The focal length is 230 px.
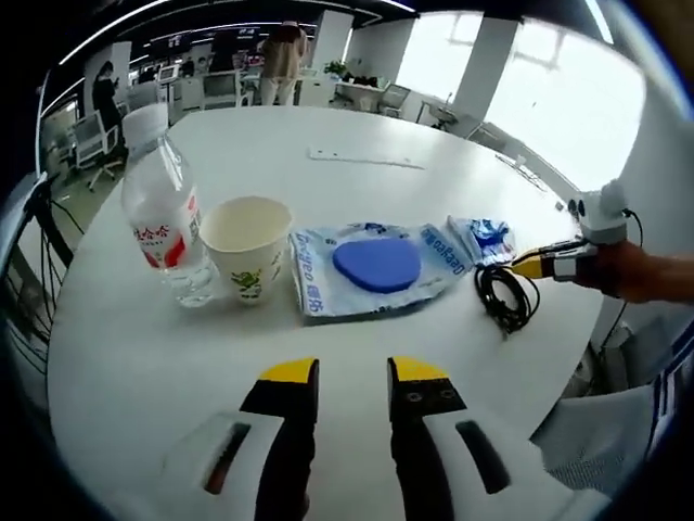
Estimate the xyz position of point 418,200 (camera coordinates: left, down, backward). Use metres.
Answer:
(-0.119, -0.109, -0.405)

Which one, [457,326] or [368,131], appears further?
[368,131]

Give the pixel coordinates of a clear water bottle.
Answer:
[163, 223]

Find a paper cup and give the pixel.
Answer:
(247, 248)

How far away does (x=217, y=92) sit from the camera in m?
1.555

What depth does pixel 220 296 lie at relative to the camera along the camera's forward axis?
194 millimetres

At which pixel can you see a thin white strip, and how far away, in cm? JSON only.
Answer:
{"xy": [363, 161], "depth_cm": 47.3}

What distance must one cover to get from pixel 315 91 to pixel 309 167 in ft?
9.265

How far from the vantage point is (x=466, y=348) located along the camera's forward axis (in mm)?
212

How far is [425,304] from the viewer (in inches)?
9.56

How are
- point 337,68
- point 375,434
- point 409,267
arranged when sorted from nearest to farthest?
point 375,434, point 409,267, point 337,68

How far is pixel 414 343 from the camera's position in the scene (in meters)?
0.207

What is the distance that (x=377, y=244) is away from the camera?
0.277m

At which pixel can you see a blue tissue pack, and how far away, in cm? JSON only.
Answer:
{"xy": [485, 233], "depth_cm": 33.2}

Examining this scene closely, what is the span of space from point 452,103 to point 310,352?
11.303 feet

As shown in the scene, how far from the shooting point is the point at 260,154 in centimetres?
41.0

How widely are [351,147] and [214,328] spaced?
50.4cm

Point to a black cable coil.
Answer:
(504, 299)

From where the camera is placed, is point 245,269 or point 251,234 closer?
point 245,269

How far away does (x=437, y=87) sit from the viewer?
267.0 centimetres

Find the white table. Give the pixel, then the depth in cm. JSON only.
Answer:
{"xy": [358, 130], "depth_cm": 65.4}

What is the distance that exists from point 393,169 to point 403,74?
4338 millimetres

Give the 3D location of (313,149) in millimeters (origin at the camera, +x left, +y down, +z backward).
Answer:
(90, -247, -471)
